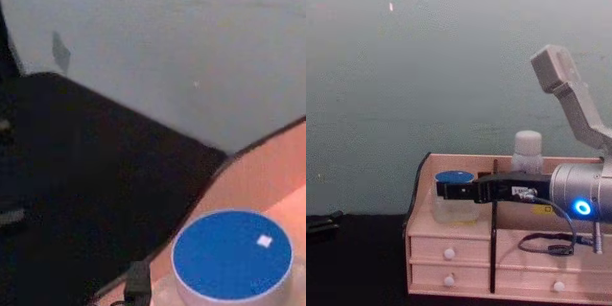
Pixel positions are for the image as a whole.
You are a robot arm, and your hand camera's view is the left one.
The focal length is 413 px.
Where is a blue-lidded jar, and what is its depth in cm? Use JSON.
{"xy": [233, 270], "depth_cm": 14.9}
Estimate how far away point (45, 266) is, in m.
0.36
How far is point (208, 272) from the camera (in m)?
0.15
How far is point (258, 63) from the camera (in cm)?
39.0
